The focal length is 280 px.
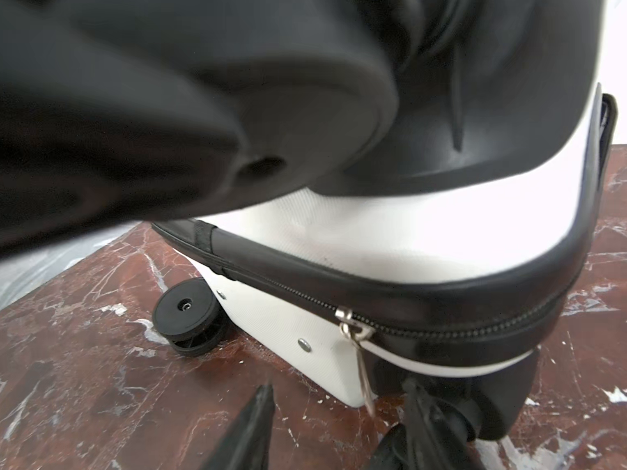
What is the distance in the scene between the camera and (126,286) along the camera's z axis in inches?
16.33

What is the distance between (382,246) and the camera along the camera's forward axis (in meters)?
0.081

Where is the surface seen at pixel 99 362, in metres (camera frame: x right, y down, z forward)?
(-0.220, 0.124, 0.305)

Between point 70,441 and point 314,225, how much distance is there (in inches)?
11.52

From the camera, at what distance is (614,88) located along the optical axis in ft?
1.242

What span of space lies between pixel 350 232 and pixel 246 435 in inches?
2.28

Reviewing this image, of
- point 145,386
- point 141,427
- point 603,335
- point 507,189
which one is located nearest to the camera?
point 507,189

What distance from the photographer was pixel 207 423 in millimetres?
218

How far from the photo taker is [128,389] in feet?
0.874

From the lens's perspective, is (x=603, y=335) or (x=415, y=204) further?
(x=603, y=335)

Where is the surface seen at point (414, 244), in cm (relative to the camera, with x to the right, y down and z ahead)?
(2.9, 0.3, 7.7)

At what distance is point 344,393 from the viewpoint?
0.588 ft

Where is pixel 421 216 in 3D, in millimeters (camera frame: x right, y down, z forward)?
(31, -5, 77)

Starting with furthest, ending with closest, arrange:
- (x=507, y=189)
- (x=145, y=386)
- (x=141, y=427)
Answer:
(x=145, y=386) > (x=141, y=427) > (x=507, y=189)

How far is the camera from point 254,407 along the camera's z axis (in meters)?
0.081

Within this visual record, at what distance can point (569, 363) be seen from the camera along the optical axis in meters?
0.177

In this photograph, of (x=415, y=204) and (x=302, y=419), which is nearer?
(x=415, y=204)

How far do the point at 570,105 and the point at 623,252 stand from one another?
0.278 metres

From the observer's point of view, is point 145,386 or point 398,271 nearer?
point 398,271

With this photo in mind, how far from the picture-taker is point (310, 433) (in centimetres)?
19.1

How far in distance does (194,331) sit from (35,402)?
18.0 centimetres

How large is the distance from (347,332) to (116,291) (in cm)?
41.7

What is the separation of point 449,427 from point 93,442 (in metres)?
0.288
